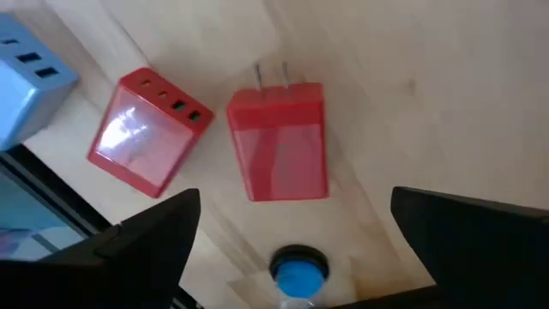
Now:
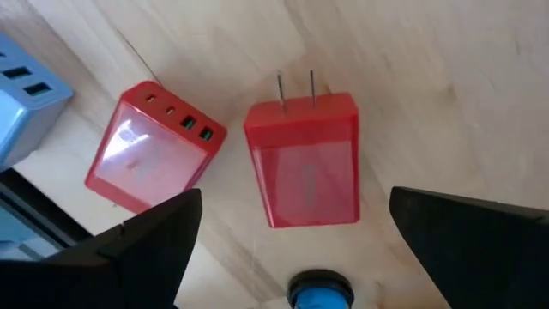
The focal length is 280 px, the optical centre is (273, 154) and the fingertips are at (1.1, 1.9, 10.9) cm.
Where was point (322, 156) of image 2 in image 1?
[294, 138]
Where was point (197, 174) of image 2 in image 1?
[187, 151]
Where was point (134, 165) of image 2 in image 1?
[130, 142]
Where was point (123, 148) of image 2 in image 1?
[121, 127]
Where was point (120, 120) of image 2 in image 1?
[118, 102]
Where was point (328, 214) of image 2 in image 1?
[300, 190]
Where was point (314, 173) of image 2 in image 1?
[287, 153]
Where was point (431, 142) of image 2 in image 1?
[395, 129]
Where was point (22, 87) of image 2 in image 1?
[34, 70]
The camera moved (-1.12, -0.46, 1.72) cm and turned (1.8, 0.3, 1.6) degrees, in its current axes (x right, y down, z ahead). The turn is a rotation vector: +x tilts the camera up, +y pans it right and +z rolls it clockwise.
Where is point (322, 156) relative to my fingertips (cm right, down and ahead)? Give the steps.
In image 1: (294, 138)
Lens distortion: small
Without the rotation = (294, 138) rotated by (-1.8, -0.3, -1.6) degrees = (292, 146)
Parallax in x = 292 - 322 = -30 px
Pixels from centre = 292 - 273 = 19 px
Depth = (focal length * move right - pixels from centre * move ahead) / parallax = (280 * (-1.12) - 19 * 1.72) / (-30) = (-313.6 - 32.68) / (-30) = -346.28 / (-30) = 11.5 cm
Right of the camera = (x - centre x) * depth / focal length = (322 - 273) * 11.5 / 280 = 2.0 cm
Down from the camera = (y - centre y) * depth / focal length = (156 - 154) * 11.5 / 280 = 0.1 cm
From the fingertips = (right, down, depth) - fingertips = (2.0, 0.1, 11.5) - (1.1, 1.9, 10.9) = (0.9, -1.8, 0.6) cm
Between the fingers? maybe
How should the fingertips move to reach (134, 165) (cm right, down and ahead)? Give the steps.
In image 1: (130, 142)
Lens distortion: small
Without the rotation = (130, 142) rotated by (-1.8, -0.3, -1.6) degrees = (128, 155)
Parallax in y = 155 - 165 = -10 px
Pixels from centre = 155 - 154 = 1 px
Depth = (focal length * move down - pixels from centre * move ahead) / parallax = (280 * (-0.46) - 1 * 1.72) / (-10) = (-128.8 - 1.72) / (-10) = -130.52 / (-10) = 13.1 cm
Right of the camera = (x - centre x) * depth / focal length = (134 - 273) * 13.1 / 280 = -6.5 cm
Down from the camera = (y - centre y) * depth / focal length = (165 - 154) * 13.1 / 280 = 0.5 cm
From the fingertips = (right, down, depth) - fingertips = (-6.5, 0.5, 13.1) - (1.1, 1.9, 10.9) = (-7.6, -1.4, 2.2) cm
Between the fingers? no
